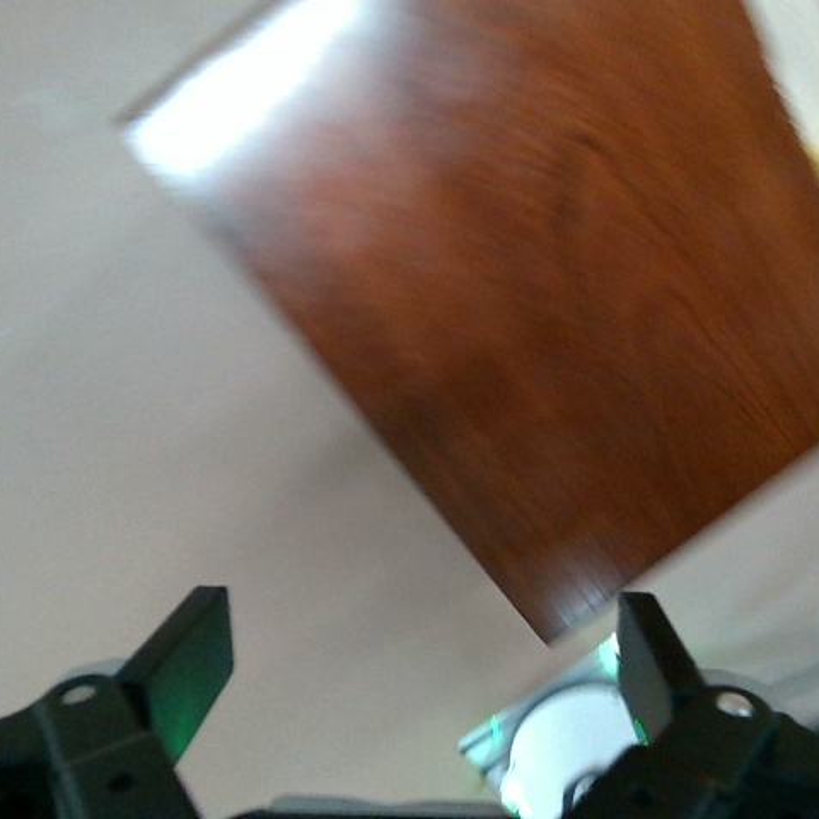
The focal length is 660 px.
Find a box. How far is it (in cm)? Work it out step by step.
Pixel: (546, 290)
Edge pixels: (335, 380), (763, 60)
Size in the image = sqrt((763 - 335)**2 + (380 - 60)**2) = 534 px
Actual size ~ 25.0 cm
Depth = focal length * actual size / size in the image = 660 * 25.0 / 534 = 30.9 cm
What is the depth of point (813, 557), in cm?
66.0
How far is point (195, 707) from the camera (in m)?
0.12
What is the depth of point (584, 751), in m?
0.61
